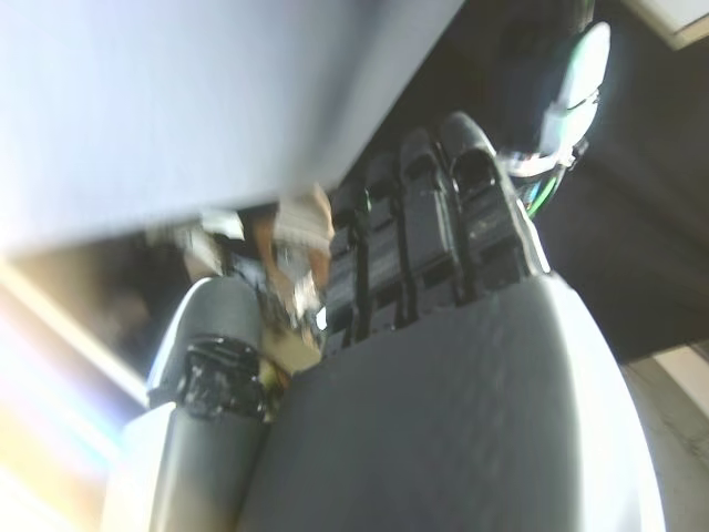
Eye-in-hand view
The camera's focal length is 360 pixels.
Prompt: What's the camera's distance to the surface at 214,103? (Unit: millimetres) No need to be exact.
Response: 304 millimetres

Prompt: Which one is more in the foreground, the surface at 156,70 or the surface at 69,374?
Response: the surface at 156,70

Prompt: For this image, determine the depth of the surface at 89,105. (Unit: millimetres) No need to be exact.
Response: 210 millimetres

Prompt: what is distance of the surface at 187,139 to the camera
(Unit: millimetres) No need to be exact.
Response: 308 millimetres

